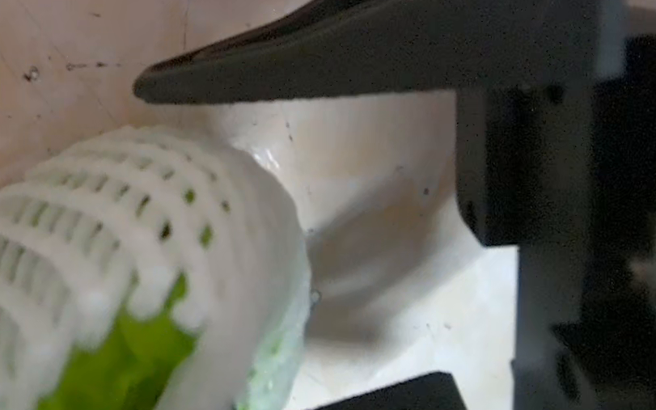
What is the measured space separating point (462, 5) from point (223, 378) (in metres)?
0.064

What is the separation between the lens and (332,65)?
3.70 inches

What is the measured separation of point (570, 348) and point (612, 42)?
59 millimetres

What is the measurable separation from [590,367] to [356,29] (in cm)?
7.2

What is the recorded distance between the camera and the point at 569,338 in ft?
0.414

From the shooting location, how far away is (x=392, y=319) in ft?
0.659

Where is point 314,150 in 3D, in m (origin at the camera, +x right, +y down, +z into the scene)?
(-0.005, -0.016, 0.166)

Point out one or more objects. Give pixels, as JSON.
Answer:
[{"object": "foam net", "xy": [118, 203]}]

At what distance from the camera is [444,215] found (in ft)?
0.638

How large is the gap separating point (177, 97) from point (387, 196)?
0.094 meters

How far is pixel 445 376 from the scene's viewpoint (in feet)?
0.617

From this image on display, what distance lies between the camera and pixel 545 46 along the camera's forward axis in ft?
0.288

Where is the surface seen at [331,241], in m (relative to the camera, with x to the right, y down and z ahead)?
(-0.001, 0.010, 0.180)

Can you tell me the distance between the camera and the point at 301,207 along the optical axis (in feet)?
0.559

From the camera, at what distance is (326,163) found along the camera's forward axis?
0.554ft
